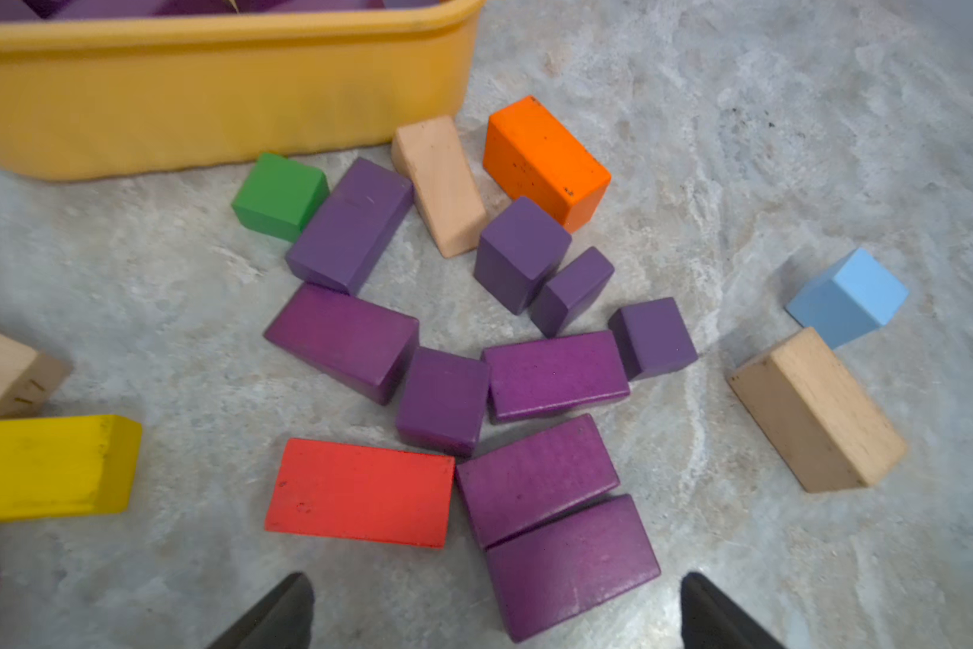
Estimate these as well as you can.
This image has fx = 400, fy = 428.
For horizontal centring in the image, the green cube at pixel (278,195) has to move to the right.
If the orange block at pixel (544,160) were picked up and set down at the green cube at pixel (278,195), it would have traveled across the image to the left.
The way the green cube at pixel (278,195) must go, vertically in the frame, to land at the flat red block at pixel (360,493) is down.
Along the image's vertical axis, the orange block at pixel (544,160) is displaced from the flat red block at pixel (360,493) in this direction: up.
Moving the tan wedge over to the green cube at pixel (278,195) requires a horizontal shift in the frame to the left.
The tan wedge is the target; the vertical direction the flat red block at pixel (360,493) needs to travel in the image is up.
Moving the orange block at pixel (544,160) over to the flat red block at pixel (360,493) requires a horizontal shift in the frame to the left.
